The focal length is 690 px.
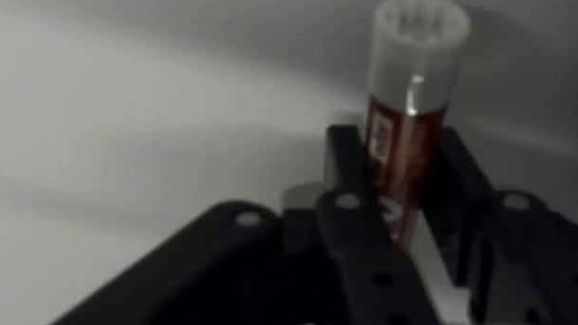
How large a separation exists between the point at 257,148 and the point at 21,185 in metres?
0.069

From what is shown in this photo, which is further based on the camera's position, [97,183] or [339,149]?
[97,183]

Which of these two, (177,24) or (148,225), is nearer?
(177,24)

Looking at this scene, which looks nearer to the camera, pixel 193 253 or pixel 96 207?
pixel 193 253

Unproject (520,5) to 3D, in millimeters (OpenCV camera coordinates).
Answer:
(55, -38, 165)

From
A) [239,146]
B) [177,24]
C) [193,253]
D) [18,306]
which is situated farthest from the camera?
[18,306]

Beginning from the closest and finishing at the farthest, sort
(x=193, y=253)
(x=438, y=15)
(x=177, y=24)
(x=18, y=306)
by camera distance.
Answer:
(x=193, y=253), (x=438, y=15), (x=177, y=24), (x=18, y=306)

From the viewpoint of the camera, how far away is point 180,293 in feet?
0.334

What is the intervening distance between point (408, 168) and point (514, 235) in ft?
0.124

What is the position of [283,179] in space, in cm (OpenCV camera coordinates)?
(-0.2, 0.5, 19.6)

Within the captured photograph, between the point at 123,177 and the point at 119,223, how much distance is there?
17mm

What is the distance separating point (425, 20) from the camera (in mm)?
140

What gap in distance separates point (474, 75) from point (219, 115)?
67 mm

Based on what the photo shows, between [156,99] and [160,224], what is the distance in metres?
0.044

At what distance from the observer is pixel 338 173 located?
14.8 centimetres

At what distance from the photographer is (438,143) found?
15.5cm

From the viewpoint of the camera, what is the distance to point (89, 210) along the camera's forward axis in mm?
202

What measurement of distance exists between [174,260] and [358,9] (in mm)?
84

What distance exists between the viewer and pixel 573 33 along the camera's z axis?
17.0 centimetres

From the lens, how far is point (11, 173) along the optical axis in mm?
194

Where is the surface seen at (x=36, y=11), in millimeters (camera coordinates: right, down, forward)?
(-62, -37, 164)

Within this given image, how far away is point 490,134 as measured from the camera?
0.615ft

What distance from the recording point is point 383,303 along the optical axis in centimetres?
9.4
